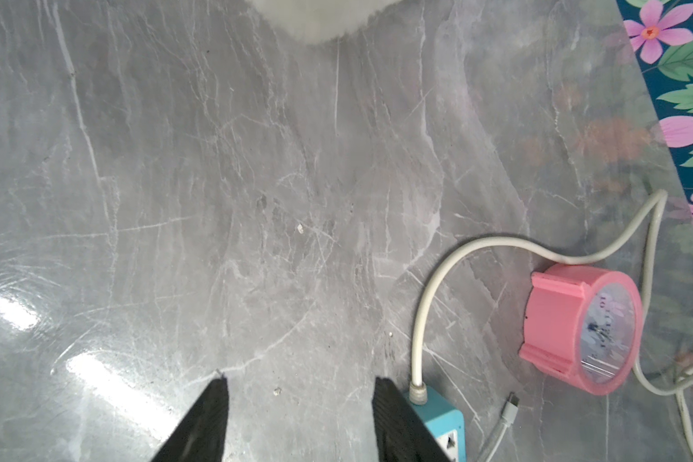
Operator: Please say if the pink round clock at (x=580, y=325) is on the left or right of the tool. Answer in a sentence.
Robot: With the gripper as reference, the pink round clock at (x=580, y=325) sits to the right.
Operator: Tell me how far into the scene the pink round clock at (x=580, y=325) sits, measured from the camera. Answer in a sentence.
Robot: The distance from the camera to the pink round clock at (x=580, y=325) is 249 mm.
